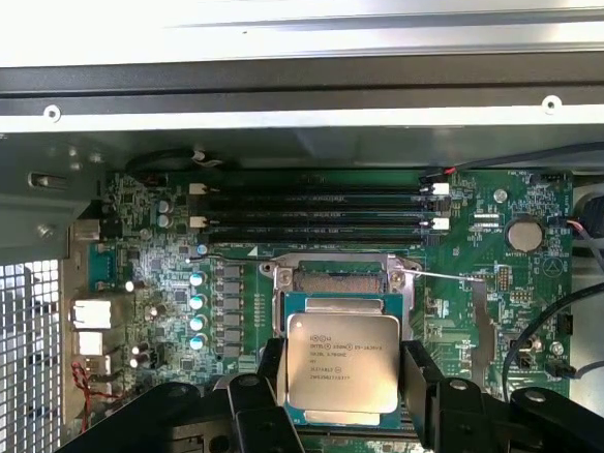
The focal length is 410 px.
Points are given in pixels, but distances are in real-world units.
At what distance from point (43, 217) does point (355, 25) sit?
0.577ft

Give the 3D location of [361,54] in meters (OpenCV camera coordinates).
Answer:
(0.016, -0.045, 0.106)

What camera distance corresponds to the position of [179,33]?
11.2cm

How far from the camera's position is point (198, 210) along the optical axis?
0.256 meters

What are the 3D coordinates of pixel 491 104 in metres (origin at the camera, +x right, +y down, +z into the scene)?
(0.050, -0.032, 0.105)

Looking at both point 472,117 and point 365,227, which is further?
point 365,227

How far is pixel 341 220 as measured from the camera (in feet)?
0.843

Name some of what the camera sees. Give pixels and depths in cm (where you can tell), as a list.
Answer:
- cpu (343, 364): 14.0 cm
- open socket (334, 280): 25.4 cm
- motherboard (470, 295)

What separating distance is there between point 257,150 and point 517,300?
18.3cm

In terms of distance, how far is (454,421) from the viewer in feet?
0.275

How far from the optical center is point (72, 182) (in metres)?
0.210

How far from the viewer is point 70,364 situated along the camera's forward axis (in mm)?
245

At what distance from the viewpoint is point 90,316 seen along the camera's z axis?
247 millimetres

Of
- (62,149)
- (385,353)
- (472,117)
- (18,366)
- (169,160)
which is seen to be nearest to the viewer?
(472,117)

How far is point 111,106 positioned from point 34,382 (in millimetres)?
281

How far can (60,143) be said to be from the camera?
0.187m

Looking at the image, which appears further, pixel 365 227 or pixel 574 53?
pixel 365 227

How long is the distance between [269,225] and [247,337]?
2.94 inches
